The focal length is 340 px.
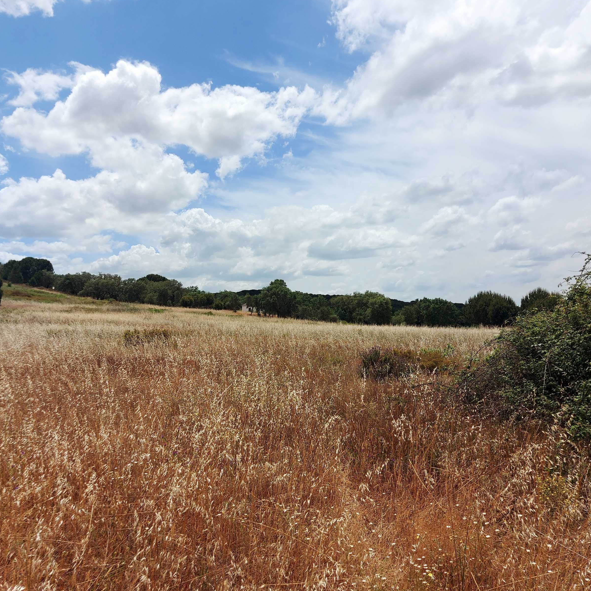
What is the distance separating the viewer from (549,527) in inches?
107

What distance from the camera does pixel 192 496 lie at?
2.77 metres

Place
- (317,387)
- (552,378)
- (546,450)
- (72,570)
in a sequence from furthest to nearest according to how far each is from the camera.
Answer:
(317,387) > (552,378) > (546,450) > (72,570)

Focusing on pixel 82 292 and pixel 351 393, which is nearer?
pixel 351 393

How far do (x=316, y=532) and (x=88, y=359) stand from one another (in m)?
8.24

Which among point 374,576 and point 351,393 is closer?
point 374,576

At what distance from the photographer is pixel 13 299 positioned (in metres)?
50.6

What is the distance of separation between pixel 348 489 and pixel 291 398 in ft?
6.14

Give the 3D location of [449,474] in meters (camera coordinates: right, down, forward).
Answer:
(1.64, 1.92, 3.65)

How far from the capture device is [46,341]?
10915 mm

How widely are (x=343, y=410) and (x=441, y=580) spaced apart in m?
2.88

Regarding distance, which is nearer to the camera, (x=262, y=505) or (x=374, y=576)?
(x=374, y=576)

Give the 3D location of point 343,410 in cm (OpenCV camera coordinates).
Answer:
(72, 175, 516)

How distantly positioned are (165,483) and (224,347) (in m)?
6.97

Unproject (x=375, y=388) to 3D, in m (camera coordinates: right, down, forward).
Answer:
(1.41, 1.65, 6.02)

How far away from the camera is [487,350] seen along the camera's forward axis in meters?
7.10

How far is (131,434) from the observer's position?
3814 millimetres

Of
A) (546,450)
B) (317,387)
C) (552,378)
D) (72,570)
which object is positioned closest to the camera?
(72,570)

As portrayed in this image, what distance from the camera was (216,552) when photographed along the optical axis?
2365 millimetres

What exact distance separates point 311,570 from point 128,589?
3.68ft

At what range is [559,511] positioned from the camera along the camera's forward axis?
9.98 feet

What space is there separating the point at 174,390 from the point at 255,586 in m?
4.12

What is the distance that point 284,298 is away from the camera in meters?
71.6
